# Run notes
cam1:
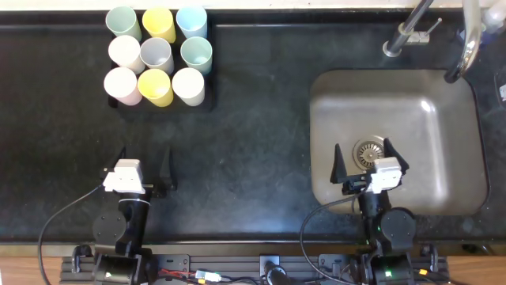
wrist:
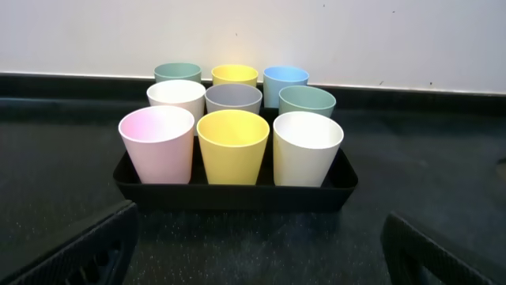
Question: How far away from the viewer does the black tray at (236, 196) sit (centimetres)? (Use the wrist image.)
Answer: 26.5

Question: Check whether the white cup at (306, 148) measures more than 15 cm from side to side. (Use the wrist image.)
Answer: Nope

